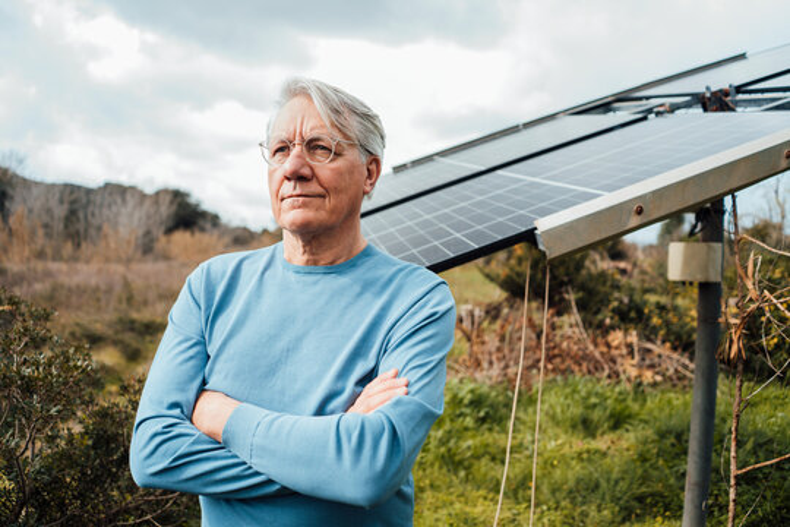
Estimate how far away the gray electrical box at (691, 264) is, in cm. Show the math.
Edges: (667, 262), (722, 262)
Physical span ≈ 34.0 cm
Span in the image = 722 - 667 = 55 px
Focal length ≈ 550 px
Depth = focal length · physical span / span in the image = 550 · 34.0 / 55 = 340.0 cm
